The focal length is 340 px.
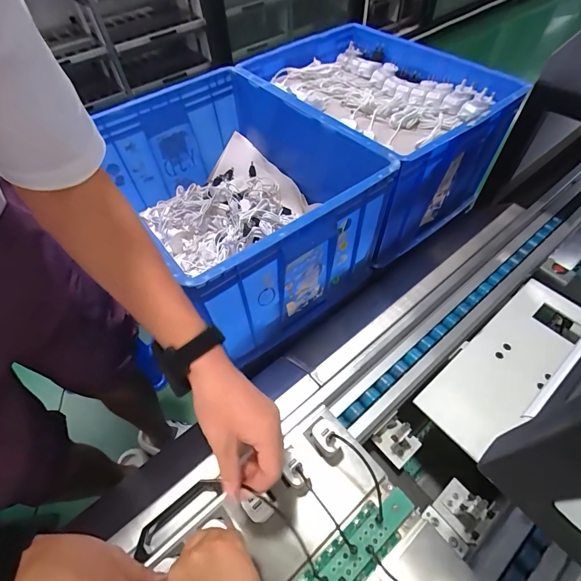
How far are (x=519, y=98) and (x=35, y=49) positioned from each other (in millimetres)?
783

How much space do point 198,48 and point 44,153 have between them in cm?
190.1

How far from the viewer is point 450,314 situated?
650mm

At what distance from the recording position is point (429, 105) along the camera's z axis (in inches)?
30.91

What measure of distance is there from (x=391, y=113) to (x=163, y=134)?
20.38 inches

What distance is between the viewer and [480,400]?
57.5cm

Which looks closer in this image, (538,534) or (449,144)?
(538,534)

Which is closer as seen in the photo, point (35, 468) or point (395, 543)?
point (395, 543)

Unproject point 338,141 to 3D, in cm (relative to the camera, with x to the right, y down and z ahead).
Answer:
(9.1, -28.0, 63.6)

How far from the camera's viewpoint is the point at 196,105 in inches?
31.24

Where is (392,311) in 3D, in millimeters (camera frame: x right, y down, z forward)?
(190, 38, 631)

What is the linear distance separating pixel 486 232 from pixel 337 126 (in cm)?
39.4

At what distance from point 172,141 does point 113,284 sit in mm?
589

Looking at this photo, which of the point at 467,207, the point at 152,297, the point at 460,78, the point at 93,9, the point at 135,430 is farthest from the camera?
the point at 93,9

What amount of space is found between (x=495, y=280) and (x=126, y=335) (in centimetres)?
76.8

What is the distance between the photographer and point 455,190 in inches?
31.67

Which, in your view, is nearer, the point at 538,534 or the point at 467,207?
the point at 538,534

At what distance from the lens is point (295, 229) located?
18.87 inches

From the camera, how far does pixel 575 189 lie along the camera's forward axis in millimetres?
849

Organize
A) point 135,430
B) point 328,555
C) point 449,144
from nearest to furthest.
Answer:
point 328,555 < point 449,144 < point 135,430

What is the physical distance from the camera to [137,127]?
742 mm

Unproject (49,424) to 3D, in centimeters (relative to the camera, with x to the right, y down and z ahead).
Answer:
(-44.6, 24.8, 62.5)

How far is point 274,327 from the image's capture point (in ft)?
2.223
